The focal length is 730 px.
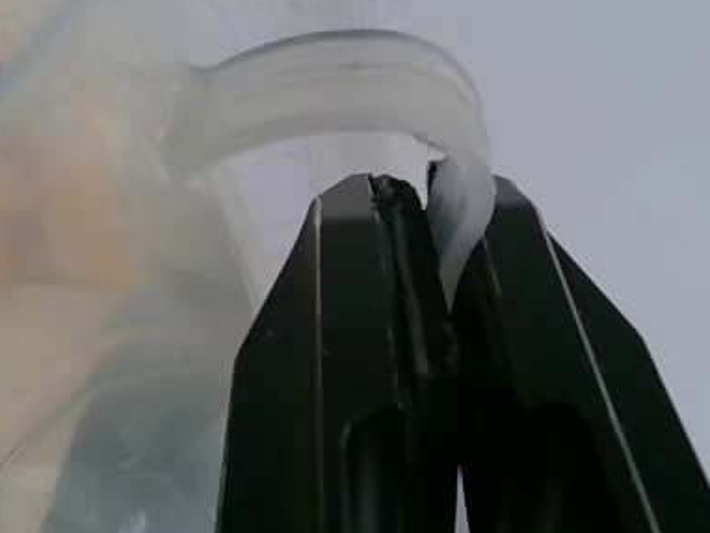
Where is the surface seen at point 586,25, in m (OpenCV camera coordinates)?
(0.165, -0.173, 0.514)

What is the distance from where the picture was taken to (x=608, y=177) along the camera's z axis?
56.8 centimetres

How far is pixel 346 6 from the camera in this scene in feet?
1.884

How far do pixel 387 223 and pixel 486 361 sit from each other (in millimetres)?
17

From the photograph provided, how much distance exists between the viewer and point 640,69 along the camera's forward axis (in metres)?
0.523

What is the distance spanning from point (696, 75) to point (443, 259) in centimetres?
52.0

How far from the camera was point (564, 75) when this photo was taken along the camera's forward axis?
0.536 metres

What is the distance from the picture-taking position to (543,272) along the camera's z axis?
0.068 metres

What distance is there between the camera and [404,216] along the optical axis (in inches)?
2.95

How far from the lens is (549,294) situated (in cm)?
6.6

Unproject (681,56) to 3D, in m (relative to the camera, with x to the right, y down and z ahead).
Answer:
(0.232, -0.149, 0.512)

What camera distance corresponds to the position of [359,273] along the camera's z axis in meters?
0.066

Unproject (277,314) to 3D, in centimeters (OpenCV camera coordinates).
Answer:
(-0.7, 0.4, 6.6)

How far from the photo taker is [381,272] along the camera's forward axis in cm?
6.7
